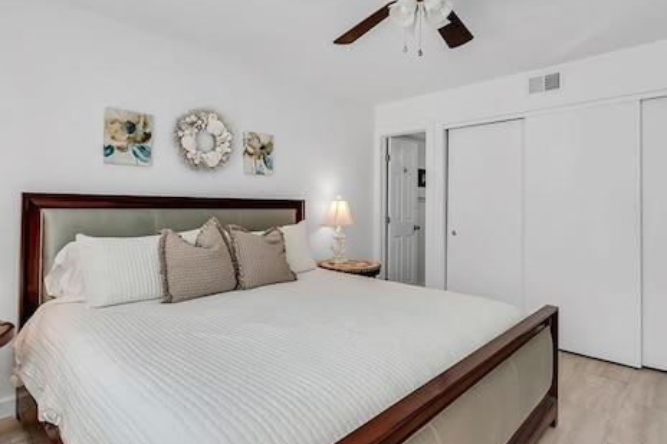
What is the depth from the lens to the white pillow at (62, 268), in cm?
212.3
